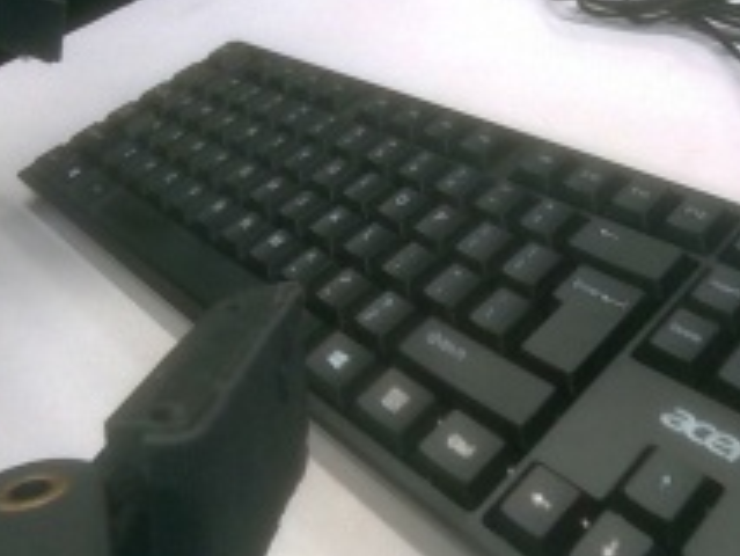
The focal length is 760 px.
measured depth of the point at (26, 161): 40.5 cm
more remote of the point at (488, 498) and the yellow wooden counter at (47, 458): Yellow wooden counter not visible
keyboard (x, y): (495, 265)
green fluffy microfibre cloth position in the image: No green fluffy microfibre cloth in this image
